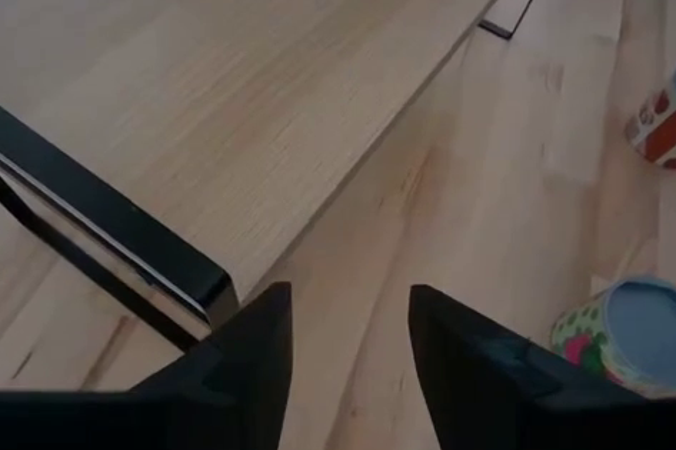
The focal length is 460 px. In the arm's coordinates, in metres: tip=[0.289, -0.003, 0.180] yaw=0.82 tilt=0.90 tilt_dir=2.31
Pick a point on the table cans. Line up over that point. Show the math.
Table cans: at (643, 332)
Spot straight below the gripper: (306, 431)
Gap right in the image ≈ 0.188 m
Gap up in the image ≈ 0.045 m
Image right, in the arm's axes = (cos(yaw), sin(yaw)) = (cos(0.82), sin(0.82)) = (0.682, 0.731)
Image up, in the arm's axes = (-sin(yaw), cos(yaw)) = (-0.731, 0.682)
Move = gap right * image right + gap up * image up = 0.188 * (0.682, 0.731) + 0.045 * (-0.731, 0.682) = (0.095, 0.168) m
Target = tip + move = (0.289, -0.003) + (0.095, 0.168) = (0.384, 0.165) m
Length of the move = sqrt(0.095^2 + 0.168^2) = 0.193 m
Already lined up (within 0.02 m)? 0.193 >= 0.02, so no
